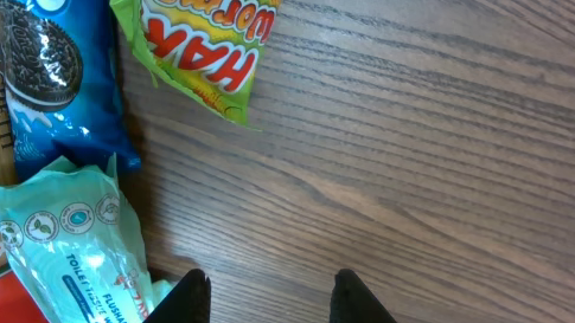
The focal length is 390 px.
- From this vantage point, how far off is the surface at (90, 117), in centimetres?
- 16.8 centimetres.
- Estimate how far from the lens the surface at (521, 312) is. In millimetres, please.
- 287 millimetres.
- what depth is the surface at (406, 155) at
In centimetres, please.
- 23.0 centimetres.
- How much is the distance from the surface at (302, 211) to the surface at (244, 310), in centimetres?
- 8.1 centimetres.
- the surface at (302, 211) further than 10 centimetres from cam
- Yes.
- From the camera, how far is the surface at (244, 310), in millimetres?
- 254 millimetres.
